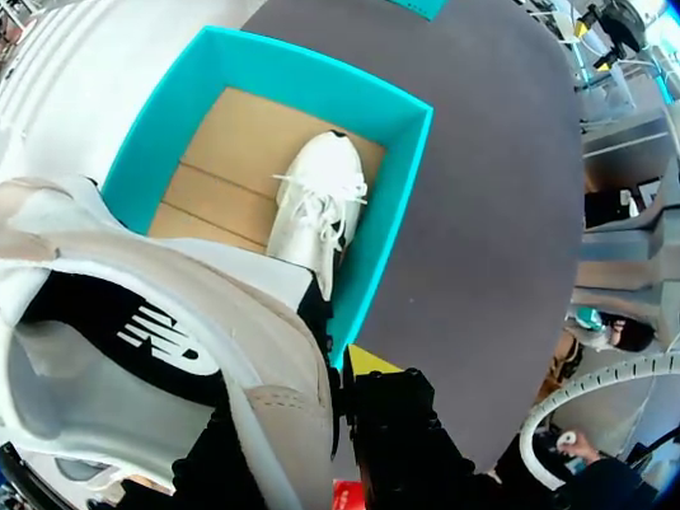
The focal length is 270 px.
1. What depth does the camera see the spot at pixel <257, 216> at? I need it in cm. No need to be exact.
approximately 36 centimetres
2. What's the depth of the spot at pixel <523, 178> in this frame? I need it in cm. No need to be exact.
approximately 48 centimetres
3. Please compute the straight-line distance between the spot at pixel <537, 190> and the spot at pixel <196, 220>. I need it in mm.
approximately 684 millimetres
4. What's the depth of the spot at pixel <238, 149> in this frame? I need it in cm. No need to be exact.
approximately 35 centimetres
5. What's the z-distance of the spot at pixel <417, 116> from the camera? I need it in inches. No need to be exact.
approximately 11 inches
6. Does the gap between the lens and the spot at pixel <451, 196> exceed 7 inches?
yes
